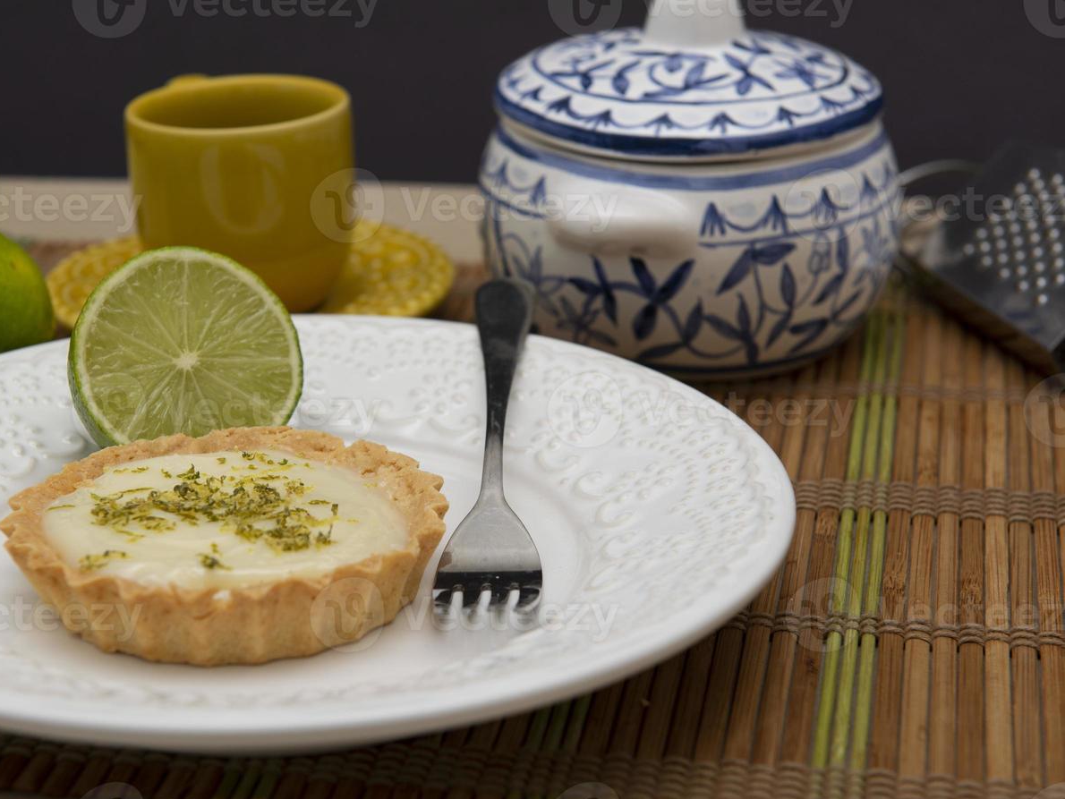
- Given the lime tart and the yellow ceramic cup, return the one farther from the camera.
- My answer is the yellow ceramic cup.
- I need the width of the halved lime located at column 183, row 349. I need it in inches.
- I'd put it at 2.4 inches.
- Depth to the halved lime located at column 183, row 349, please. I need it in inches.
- Estimated at 21.2 inches.
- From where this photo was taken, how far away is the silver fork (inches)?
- 18.9 inches from the camera.
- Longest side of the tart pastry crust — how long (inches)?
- My estimate is 3.5 inches.
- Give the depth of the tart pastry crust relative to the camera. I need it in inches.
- The camera is 16.8 inches from the tart pastry crust.
